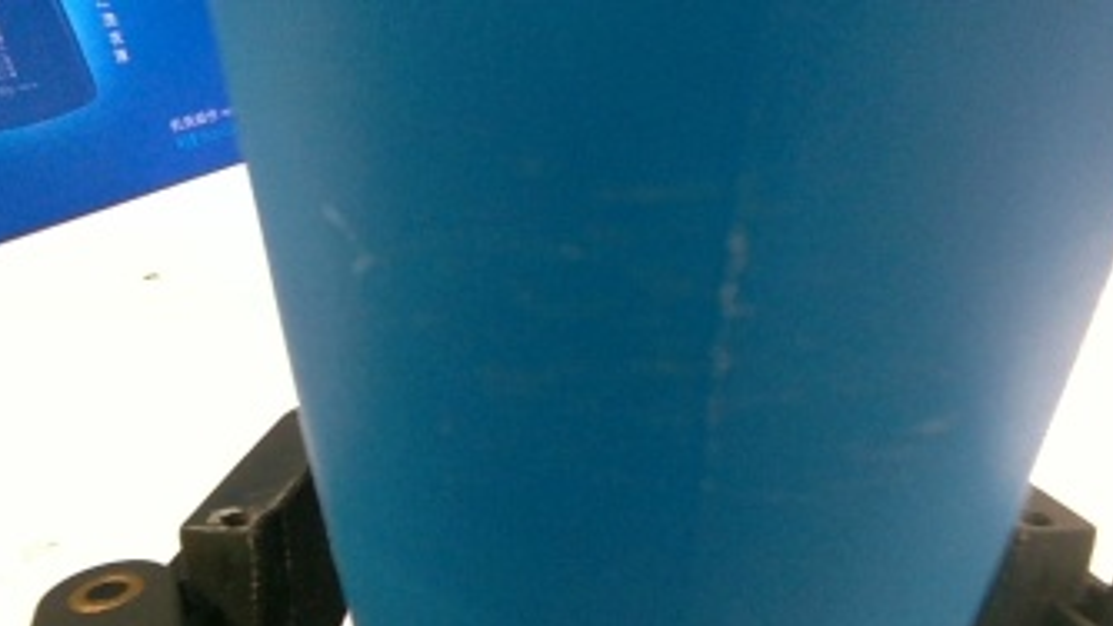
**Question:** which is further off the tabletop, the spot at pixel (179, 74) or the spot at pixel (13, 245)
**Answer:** spot at pixel (179, 74)

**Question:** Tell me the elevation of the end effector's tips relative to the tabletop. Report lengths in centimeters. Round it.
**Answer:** 6

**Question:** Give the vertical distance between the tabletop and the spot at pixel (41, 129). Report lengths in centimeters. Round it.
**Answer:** 4

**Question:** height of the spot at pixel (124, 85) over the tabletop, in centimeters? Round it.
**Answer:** 5

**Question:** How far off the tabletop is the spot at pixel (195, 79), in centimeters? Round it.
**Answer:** 5

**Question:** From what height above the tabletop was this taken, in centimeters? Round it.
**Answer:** 14

